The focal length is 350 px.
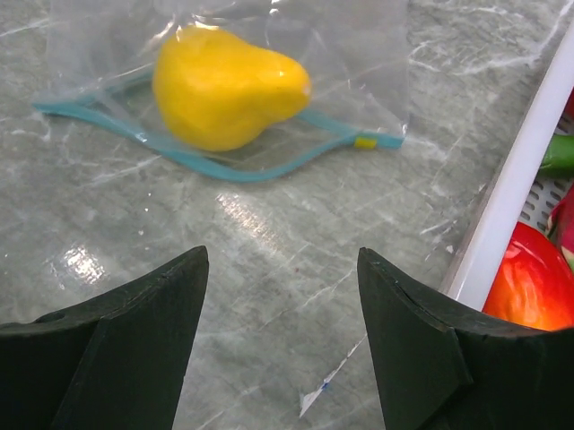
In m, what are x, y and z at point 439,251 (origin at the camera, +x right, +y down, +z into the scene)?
(0.102, 0.027, 0.245)

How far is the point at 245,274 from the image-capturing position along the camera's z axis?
227mm

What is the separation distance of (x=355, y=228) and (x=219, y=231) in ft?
0.302

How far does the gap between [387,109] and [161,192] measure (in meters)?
0.176

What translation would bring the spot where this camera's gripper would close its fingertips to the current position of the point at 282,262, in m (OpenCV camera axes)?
(-0.002, 0.014, 0.082)

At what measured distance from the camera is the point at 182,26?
270 mm

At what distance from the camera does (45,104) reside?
242mm

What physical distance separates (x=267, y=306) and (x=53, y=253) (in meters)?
0.138

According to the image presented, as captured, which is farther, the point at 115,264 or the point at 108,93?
the point at 108,93

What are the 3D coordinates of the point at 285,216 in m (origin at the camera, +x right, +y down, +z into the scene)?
(-0.006, 0.002, 0.240)

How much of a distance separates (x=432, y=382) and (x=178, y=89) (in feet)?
0.570

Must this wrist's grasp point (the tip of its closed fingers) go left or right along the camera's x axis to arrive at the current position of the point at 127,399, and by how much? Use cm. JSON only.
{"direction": "left", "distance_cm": 3.3}

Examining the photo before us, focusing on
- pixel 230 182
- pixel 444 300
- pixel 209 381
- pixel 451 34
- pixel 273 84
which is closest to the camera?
pixel 444 300

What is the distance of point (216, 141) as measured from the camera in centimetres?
20.2

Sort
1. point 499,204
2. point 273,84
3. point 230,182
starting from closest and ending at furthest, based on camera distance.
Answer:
point 499,204, point 273,84, point 230,182

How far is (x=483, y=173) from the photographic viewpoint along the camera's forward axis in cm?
26.5

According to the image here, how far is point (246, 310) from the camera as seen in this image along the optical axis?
0.726ft

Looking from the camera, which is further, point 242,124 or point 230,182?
point 230,182

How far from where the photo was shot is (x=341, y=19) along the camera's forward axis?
288mm

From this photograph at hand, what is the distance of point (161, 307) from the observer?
10.0 centimetres

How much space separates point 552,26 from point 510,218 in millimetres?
279

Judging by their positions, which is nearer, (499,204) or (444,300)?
(444,300)

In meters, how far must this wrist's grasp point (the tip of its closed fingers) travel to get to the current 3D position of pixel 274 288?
0.083

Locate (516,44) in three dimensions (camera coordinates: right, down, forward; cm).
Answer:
(19.2, -14.6, 30.2)

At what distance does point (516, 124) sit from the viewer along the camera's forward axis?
0.280 meters

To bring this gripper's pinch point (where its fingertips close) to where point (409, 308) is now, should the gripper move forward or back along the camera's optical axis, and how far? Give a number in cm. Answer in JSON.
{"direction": "back", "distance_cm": 6.6}

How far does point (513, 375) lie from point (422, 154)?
23.5cm
